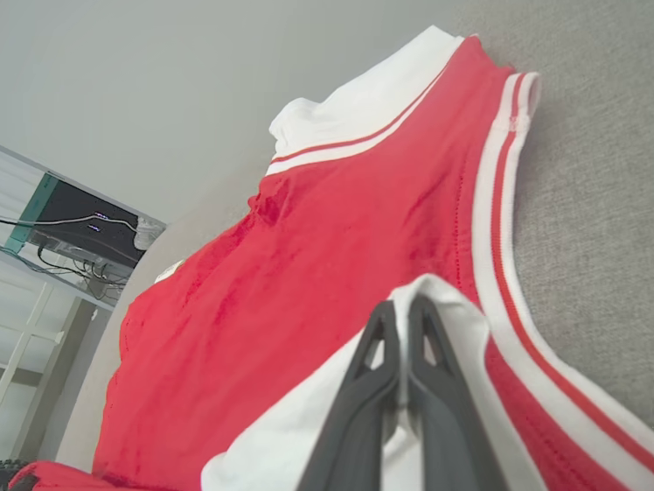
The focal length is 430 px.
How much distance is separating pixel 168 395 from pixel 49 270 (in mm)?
1954

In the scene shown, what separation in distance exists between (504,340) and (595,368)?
0.089 ft

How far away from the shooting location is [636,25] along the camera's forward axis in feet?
0.512

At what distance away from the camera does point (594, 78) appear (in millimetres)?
159

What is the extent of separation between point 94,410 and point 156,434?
210 millimetres

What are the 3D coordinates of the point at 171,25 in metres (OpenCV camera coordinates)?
(-0.225, -0.323, 0.698)

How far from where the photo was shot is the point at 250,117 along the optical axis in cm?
82.0

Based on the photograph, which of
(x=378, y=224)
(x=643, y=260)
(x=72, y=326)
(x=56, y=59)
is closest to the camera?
(x=643, y=260)

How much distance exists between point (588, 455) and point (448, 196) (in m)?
0.104

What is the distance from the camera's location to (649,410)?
0.094 m

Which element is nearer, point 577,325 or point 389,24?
point 577,325

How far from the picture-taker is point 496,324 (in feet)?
0.430

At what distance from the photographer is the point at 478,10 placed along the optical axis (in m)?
0.269

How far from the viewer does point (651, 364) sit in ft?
0.321

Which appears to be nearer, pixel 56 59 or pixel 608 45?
pixel 608 45

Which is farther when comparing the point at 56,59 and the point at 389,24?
the point at 56,59

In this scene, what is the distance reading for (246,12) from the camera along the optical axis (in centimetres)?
65.5

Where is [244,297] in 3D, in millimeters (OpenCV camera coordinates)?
(-52, 33, 286)

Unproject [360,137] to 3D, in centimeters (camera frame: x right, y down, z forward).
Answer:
(2.0, -6.2, 25.3)

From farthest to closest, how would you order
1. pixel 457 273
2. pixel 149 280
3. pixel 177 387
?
1. pixel 149 280
2. pixel 177 387
3. pixel 457 273

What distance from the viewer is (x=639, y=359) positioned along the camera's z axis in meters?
0.101

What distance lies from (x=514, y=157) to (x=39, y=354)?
3.134 metres
